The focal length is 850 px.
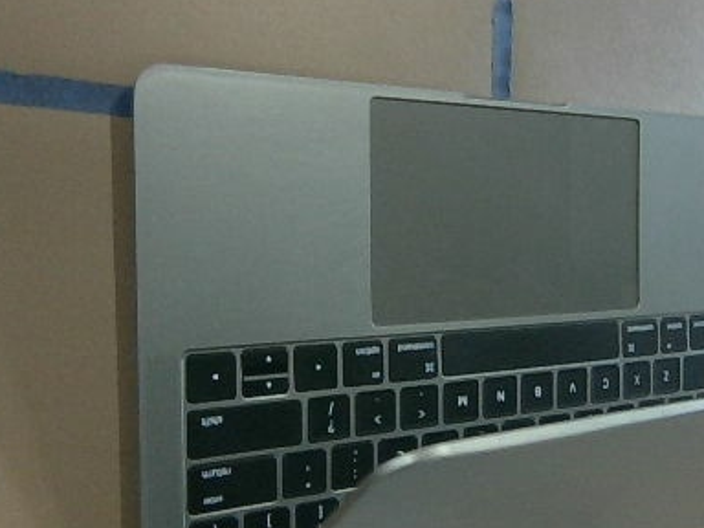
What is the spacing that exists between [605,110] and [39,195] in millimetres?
232

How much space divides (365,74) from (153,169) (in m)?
0.091

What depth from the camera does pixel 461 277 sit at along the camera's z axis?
334mm

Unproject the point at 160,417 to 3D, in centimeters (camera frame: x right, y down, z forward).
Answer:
(-6.2, 5.0, 28.3)

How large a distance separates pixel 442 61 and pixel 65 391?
185 millimetres

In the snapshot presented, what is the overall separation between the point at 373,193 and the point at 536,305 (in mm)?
89

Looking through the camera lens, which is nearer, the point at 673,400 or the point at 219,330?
the point at 219,330

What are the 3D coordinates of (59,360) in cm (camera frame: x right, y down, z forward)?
(-9.2, 3.1, 27.7)

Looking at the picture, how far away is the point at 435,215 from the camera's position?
328 millimetres

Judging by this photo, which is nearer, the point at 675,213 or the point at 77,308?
the point at 77,308

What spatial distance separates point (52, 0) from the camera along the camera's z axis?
0.274 metres

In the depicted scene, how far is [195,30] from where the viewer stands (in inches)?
11.58

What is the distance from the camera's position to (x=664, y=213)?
0.383 meters

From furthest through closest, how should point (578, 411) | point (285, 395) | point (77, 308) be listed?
point (578, 411) → point (285, 395) → point (77, 308)

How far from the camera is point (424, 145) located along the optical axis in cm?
32.6

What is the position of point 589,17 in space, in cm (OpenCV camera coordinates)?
(10.5, -10.9, 37.1)

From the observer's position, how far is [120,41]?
0.929ft

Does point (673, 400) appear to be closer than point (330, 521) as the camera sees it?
No

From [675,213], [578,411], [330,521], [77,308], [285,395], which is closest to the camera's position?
[330,521]

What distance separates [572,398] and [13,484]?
0.219m

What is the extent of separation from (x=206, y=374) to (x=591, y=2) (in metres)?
0.232

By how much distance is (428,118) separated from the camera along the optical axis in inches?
12.85

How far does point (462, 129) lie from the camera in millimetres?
333
